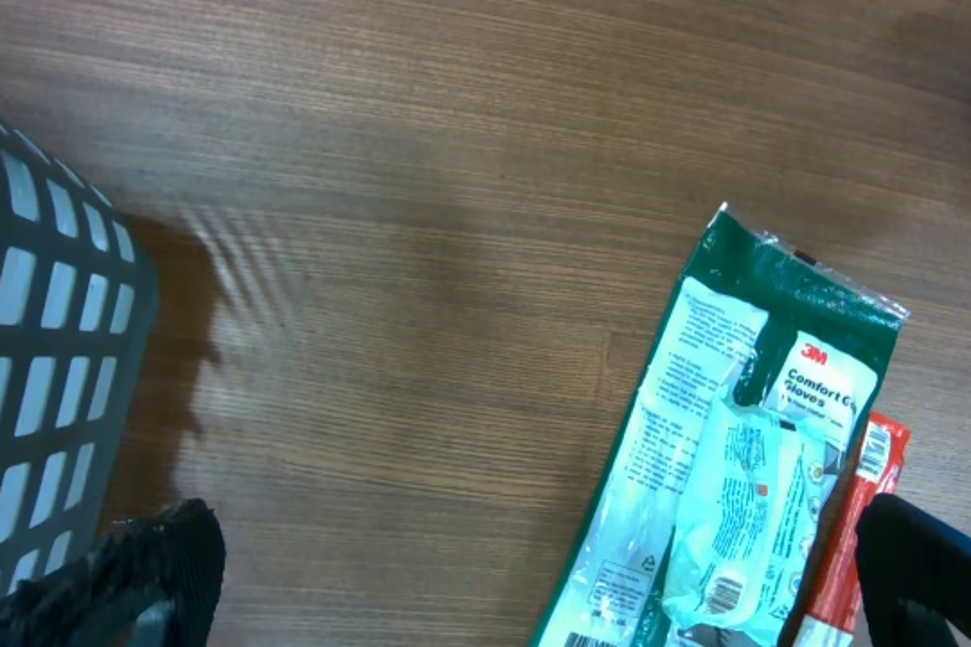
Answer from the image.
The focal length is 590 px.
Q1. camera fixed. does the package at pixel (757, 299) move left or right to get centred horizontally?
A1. left

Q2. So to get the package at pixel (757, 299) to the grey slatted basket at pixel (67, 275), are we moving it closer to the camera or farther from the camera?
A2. closer

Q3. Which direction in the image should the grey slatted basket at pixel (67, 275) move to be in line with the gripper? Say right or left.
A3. right

